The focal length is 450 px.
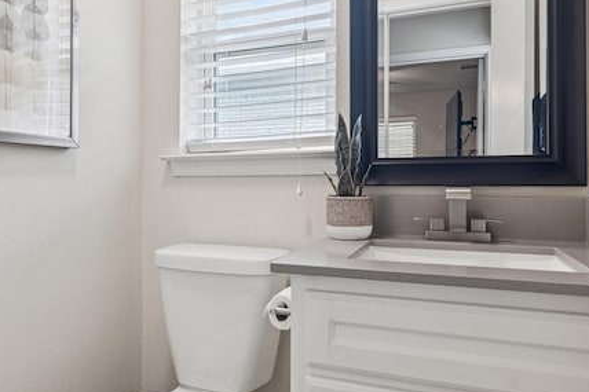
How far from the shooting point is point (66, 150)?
1387mm

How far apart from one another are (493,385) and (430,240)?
20.4 inches

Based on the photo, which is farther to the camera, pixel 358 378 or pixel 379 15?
pixel 379 15

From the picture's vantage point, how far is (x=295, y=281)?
985 millimetres

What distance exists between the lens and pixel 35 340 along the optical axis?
4.23 feet

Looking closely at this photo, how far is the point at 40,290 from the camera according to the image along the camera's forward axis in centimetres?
131

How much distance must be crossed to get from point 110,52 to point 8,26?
1.34 ft

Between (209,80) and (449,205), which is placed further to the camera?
(209,80)

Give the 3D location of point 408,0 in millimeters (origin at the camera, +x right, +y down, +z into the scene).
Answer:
(350, -607, 1389)

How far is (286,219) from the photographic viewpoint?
1544 millimetres

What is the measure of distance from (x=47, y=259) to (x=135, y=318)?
19.3 inches

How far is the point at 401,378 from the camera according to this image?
35.9 inches

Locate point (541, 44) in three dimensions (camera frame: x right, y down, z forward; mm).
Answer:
(690, -425, 1273)

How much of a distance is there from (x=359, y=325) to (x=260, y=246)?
2.25ft

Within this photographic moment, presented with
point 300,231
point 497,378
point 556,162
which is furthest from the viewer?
point 300,231

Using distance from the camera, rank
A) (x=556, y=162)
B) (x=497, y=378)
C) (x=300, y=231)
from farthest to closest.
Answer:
1. (x=300, y=231)
2. (x=556, y=162)
3. (x=497, y=378)

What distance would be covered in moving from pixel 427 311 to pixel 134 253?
46.9 inches

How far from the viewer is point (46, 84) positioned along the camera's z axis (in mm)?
1296

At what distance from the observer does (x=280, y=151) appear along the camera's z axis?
151 cm

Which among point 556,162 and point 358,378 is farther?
point 556,162

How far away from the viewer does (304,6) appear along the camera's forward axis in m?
1.54

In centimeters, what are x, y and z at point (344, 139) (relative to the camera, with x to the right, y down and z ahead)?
(15, -17, 136)

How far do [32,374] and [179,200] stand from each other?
710 millimetres
